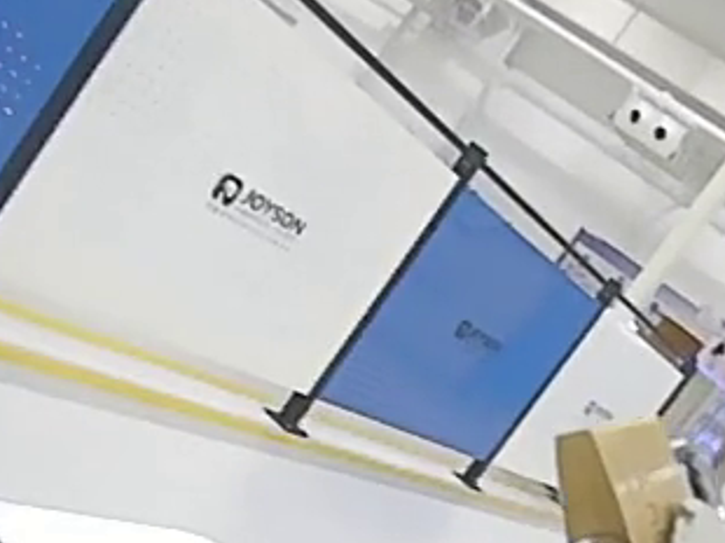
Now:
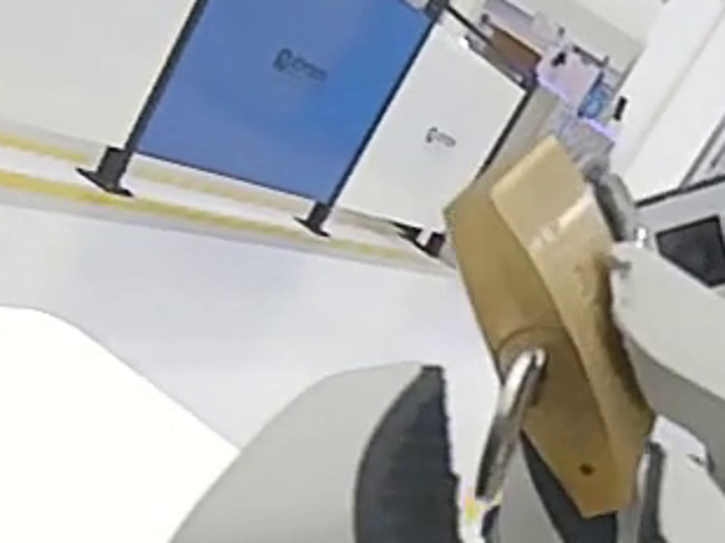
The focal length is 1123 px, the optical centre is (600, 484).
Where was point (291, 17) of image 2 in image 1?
[475, 294]
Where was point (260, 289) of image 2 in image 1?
[410, 533]
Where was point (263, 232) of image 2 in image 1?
[422, 482]
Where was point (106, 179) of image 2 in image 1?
[288, 420]
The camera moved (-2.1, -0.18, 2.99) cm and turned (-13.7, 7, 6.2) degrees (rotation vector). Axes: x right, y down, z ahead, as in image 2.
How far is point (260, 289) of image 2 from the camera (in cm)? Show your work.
Match in image 1: (410, 533)
Lens distortion: small
Corrected for the turn = (410, 533) rotated by (13.7, -7, -6.2) degrees = (252, 288)
Shift in x = 252 − 260 = -8 px, too small to triangulate
Depth ≈ 344.6 cm
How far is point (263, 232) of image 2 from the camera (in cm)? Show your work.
Match in image 1: (422, 482)
Lens distortion: small
Corrected for the turn = (422, 482) rotated by (13.7, -7, -6.2) degrees = (256, 233)
Shift in x = 256 − 263 = -7 px, too small to triangulate
Depth ≈ 401.7 cm
